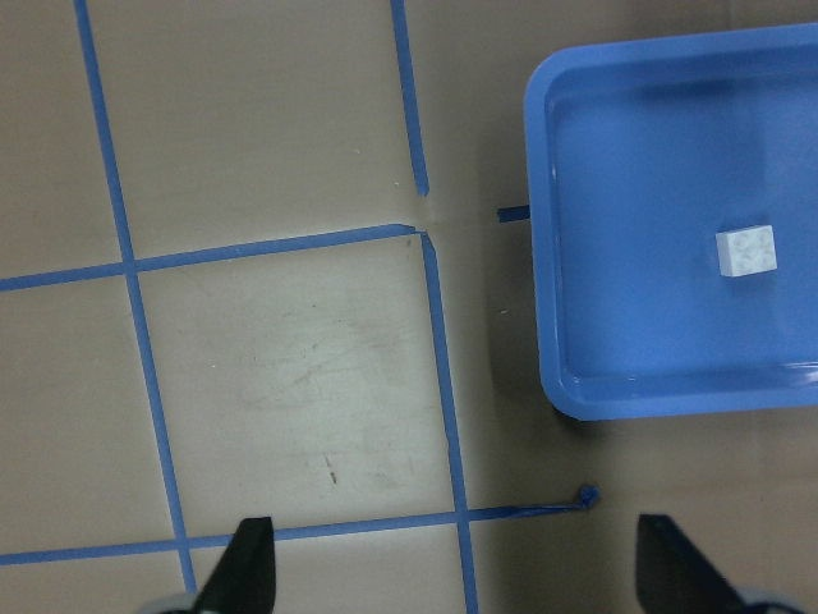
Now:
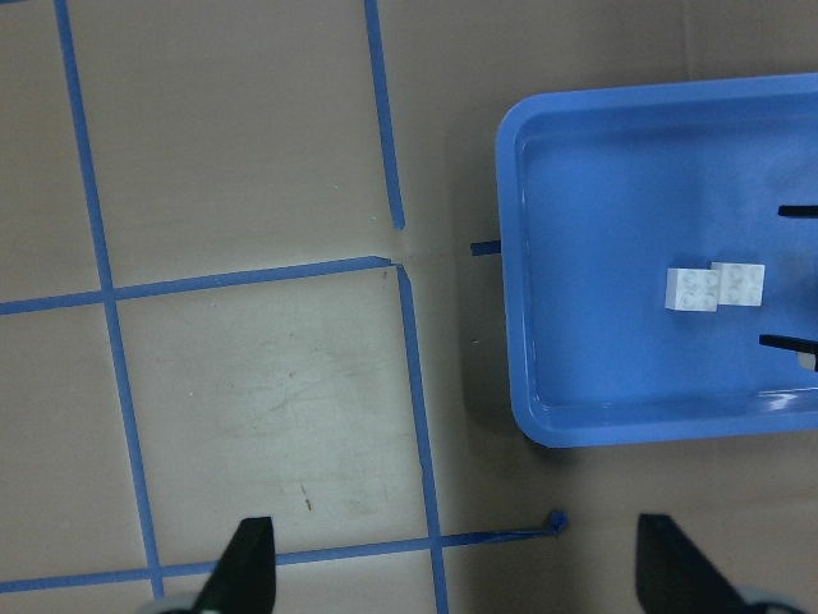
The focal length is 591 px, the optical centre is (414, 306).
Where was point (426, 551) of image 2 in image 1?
[452, 526]
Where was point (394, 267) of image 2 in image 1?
[418, 235]
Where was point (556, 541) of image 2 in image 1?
[587, 516]
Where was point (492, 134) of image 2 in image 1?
[520, 93]
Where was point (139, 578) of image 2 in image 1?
[167, 549]
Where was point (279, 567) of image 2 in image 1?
[305, 539]
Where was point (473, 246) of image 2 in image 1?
[500, 211]
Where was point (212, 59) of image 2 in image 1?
[228, 21]
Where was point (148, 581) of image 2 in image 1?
[176, 552]
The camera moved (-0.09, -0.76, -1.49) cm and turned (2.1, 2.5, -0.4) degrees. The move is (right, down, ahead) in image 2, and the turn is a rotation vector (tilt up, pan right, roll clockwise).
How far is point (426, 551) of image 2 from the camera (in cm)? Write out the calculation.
Same point in image 1: (452, 526)
Lens distortion: small
Corrected for the turn = (452, 526) rotated by (-2.1, -2.5, 0.4) degrees = (425, 551)
Parallax in x = 425 − 426 = -1 px, too small to triangulate
Depth by eye ≈ 49.8 cm
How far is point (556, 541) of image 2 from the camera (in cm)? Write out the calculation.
Same point in image 1: (587, 516)
Lens distortion: small
Corrected for the turn = (587, 516) rotated by (-2.1, -2.5, 0.4) degrees = (560, 539)
Parallax in x = 560 − 556 = 4 px, too small to triangulate
Depth by eye ≈ 49.6 cm
